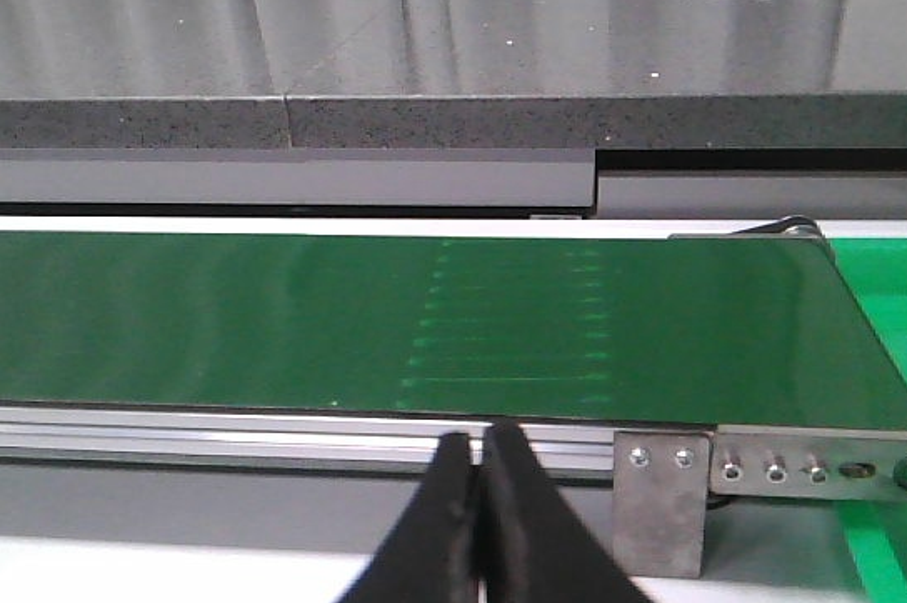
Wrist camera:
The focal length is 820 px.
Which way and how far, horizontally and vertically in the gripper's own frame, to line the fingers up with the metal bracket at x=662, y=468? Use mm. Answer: Right: 63 millimeters, then down: 100 millimeters.
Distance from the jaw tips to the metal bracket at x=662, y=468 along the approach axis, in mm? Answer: Around 152 millimeters.
